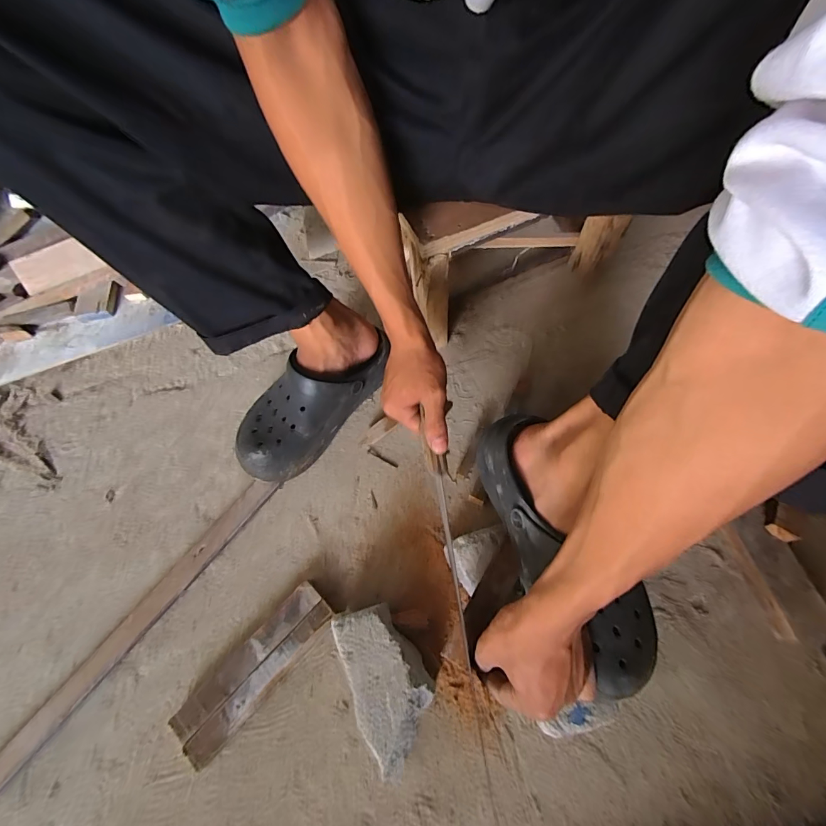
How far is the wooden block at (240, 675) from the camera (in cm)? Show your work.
Opposite edges: (315, 590), (181, 750)
Actual span ≈ 24.8 cm
Apparent span = √((315 − 181)² + (750 − 590)²) = 209 px
Focal length ≈ 400 px
Distance = focal length × actual span ÷ apparent span = 400 × 24.8 ÷ 209 = 47.5 cm
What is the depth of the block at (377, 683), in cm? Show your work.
Opposite edges: (352, 612), (397, 780)
Actual span ≈ 19.1 cm
Apparent span = √((397 − 352)² + (780 − 612)²) = 174 px
Distance = focal length × actual span ÷ apparent span = 400 × 19.1 ÷ 174 = 43.9 cm
